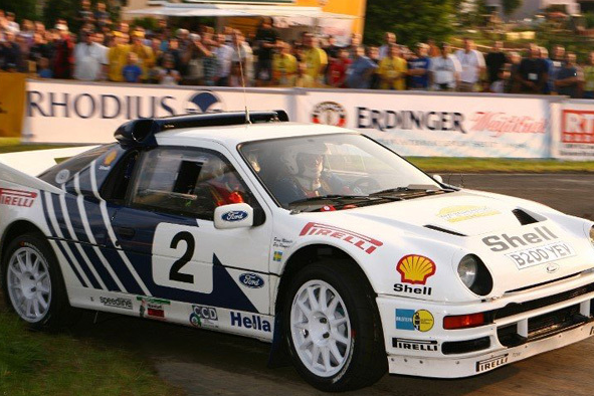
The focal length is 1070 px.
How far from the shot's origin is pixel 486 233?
6.19 meters

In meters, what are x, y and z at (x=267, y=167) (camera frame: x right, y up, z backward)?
(-0.19, 0.20, -6.91)

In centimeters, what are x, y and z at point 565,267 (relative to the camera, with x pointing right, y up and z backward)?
(158, -41, -626)

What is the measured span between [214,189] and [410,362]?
1866 millimetres

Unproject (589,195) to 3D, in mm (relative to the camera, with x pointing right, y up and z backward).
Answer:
(4067, 35, -14800)

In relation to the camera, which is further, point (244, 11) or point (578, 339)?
point (244, 11)

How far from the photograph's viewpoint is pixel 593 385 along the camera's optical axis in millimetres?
6264

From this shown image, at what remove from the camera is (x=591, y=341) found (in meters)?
7.24

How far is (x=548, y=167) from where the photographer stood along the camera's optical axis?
1847cm

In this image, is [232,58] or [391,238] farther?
[232,58]

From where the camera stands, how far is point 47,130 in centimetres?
1761

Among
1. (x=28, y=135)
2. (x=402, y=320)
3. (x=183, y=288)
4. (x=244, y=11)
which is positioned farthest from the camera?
(x=244, y=11)

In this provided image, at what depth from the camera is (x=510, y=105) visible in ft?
61.5

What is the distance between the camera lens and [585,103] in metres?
19.2

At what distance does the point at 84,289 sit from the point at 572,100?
13363 mm

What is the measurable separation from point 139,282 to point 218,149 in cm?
105

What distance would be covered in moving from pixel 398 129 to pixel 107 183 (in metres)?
11.2

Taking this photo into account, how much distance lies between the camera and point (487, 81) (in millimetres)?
20417

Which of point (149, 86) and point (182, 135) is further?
point (149, 86)

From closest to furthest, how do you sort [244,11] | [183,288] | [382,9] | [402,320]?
1. [402,320]
2. [183,288]
3. [244,11]
4. [382,9]

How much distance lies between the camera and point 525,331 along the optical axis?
19.5 feet

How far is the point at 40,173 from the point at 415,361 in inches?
149

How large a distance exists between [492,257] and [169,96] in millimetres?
12473
